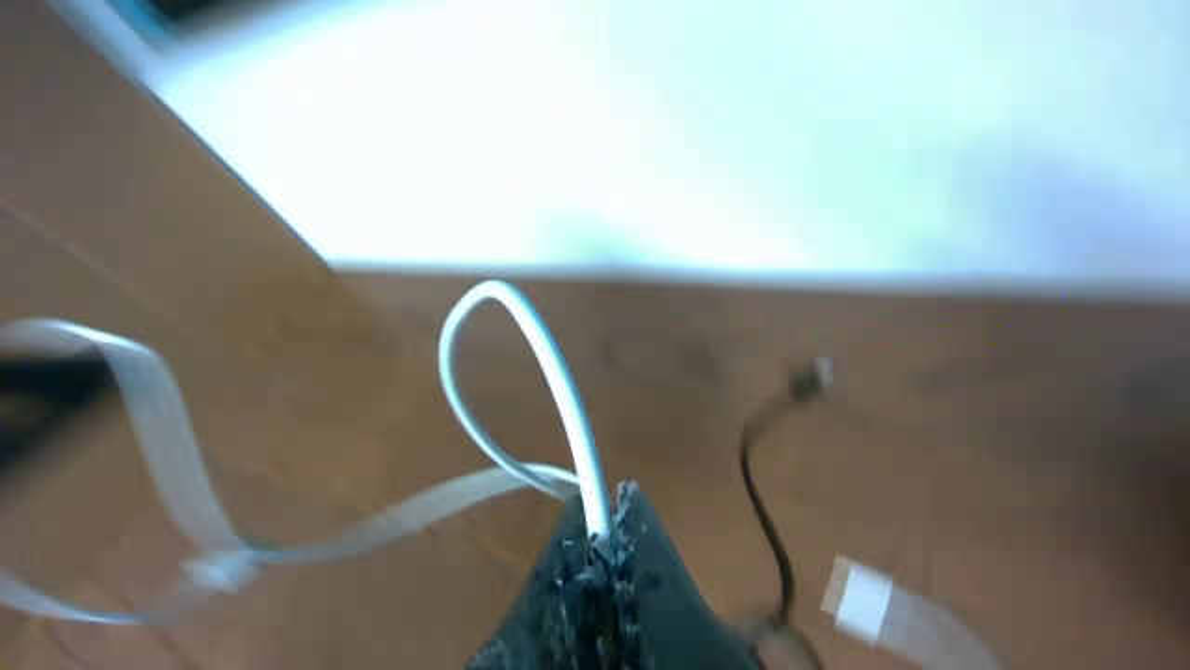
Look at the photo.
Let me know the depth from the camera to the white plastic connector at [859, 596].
The image puts the white plastic connector at [859, 596] at a depth of 16.0 inches.
